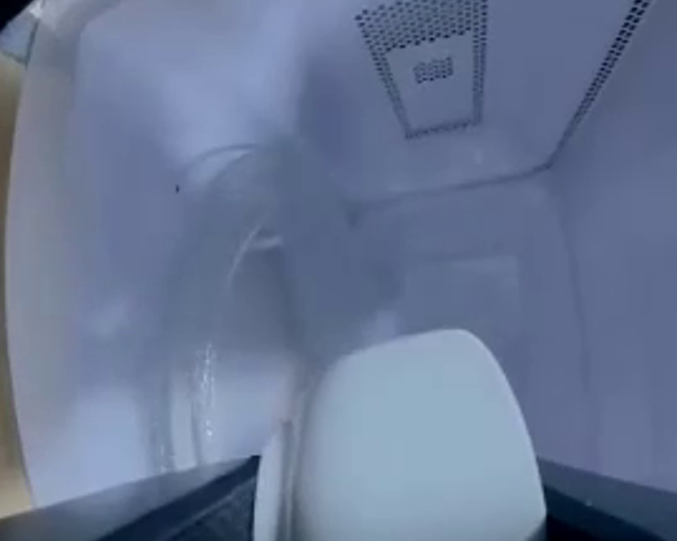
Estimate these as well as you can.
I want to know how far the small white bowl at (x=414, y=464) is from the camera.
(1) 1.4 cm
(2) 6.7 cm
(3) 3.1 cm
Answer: 2
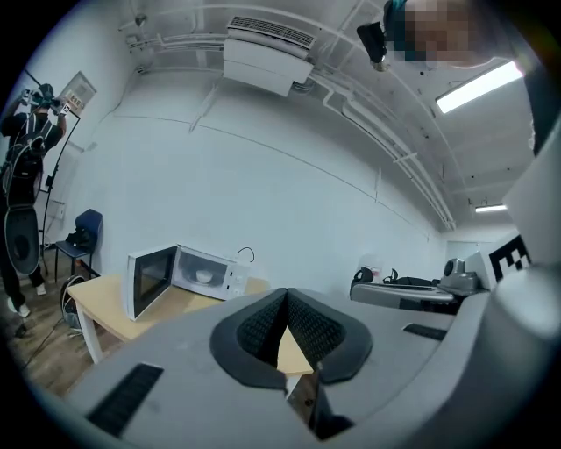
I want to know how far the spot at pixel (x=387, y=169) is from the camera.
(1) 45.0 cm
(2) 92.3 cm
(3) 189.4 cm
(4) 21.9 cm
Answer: 3
